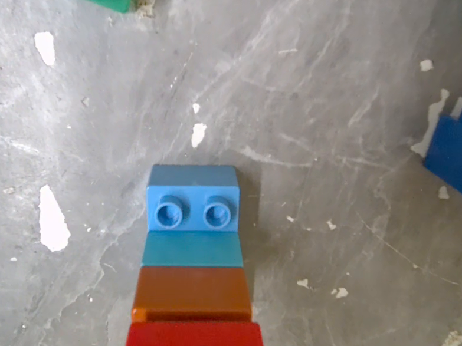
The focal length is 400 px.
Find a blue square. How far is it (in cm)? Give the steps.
Location: (192, 194)
Edge pixels: (147, 198), (239, 198)
Size in pixels = 239 - 147 = 92 px
True size ≈ 3.1 cm
Distance = focal length × true size / size in pixels = 400 × 3.1 / 92 = 13.5 cm
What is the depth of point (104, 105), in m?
0.145
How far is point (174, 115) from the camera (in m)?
0.146
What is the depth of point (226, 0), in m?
0.134
